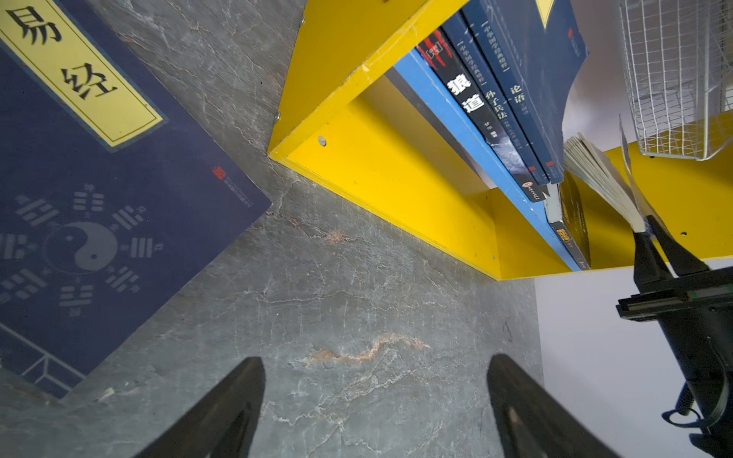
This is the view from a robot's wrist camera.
From the camera's view, which side of the black book at pixel (436,50) faces away from the navy book at pixel (128,199), right or left, so a sideways reach there won't hit the navy book at pixel (128,199)?
a. right
b. left
=> a
If the black book at pixel (436,50) had been mistakenly moved to exactly where the navy book at pixel (128,199) is, which way would it need to go back in the image, right or left?
a. right
b. left
=> a
